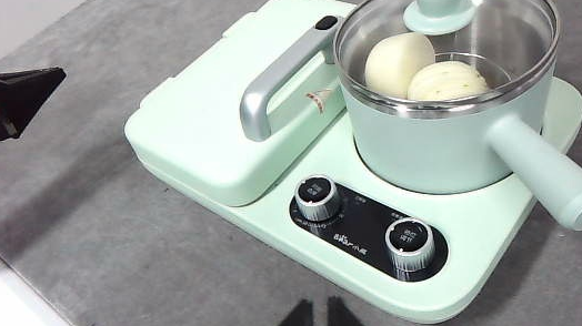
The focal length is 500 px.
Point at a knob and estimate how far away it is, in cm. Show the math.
Pixel: (409, 236)
Edge pixels: (409, 217), (409, 271)
Size in the image = 271 − 217 = 54 px
True size ≈ 3.8 cm
Distance from the camera = focal length × true size / size in the image = 500 × 3.8 / 54 = 35.2 cm
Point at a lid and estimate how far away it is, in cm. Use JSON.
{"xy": [488, 20], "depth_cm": 39.0}
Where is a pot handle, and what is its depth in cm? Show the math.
Pixel: (571, 194)
Edge pixels: (530, 188), (563, 154)
Size in the image = √((563 − 530)² + (188 − 154)²) = 47 px
True size ≈ 2.7 cm
Distance from the camera = focal length × true size / size in the image = 500 × 2.7 / 47 = 28.7 cm
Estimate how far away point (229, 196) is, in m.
0.409
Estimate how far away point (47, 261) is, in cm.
50.4
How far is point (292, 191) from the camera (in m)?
0.418
